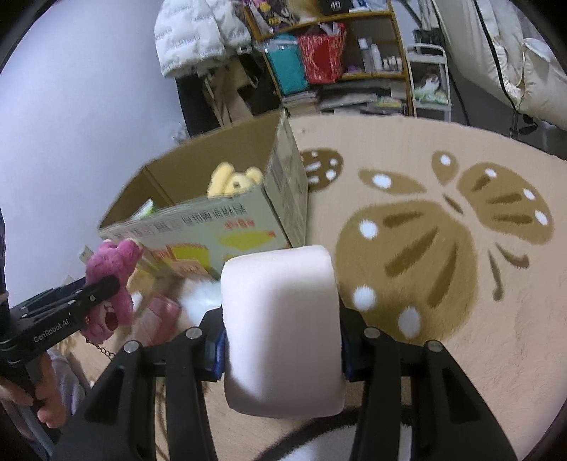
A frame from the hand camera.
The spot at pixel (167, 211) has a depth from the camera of 15.2 centimeters.
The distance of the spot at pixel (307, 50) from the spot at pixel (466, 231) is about 99.6 centimeters.
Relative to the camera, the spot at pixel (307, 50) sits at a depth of 71.7 centimeters.
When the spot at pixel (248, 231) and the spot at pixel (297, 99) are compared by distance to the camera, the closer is the spot at pixel (248, 231).
